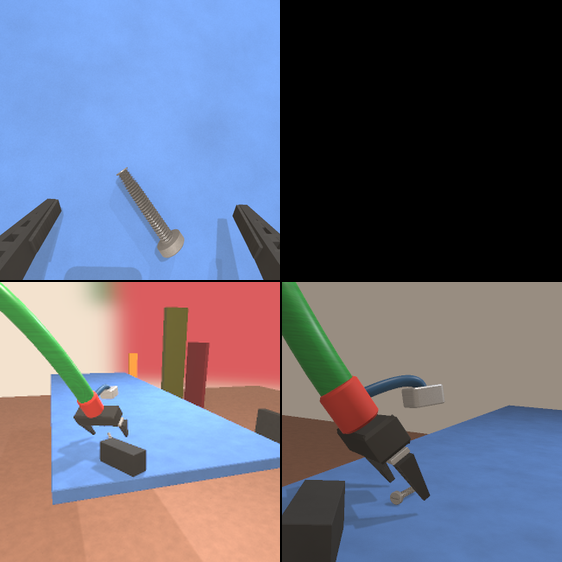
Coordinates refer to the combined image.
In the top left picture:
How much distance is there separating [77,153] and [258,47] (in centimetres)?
15.3

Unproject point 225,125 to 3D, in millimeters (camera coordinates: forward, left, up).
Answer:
(115, -59, 10)

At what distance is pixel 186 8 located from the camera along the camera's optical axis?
0.419 ft

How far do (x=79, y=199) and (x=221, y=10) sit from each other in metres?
0.170

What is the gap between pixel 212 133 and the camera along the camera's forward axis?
113mm

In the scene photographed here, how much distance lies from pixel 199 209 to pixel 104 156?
68 mm

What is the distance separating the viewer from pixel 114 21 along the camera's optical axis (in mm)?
123

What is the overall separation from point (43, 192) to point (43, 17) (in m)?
0.115

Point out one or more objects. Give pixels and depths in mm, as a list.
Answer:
- bolt (161, 229): 92 mm

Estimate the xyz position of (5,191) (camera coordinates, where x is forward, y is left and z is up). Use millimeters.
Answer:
(102, 76, -29)

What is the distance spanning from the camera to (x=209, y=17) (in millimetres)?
128

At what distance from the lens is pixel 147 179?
0.349 ft

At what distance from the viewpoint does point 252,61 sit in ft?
0.406

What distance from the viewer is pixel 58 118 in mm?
110

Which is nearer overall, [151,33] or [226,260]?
[226,260]

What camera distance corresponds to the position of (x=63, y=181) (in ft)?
0.341
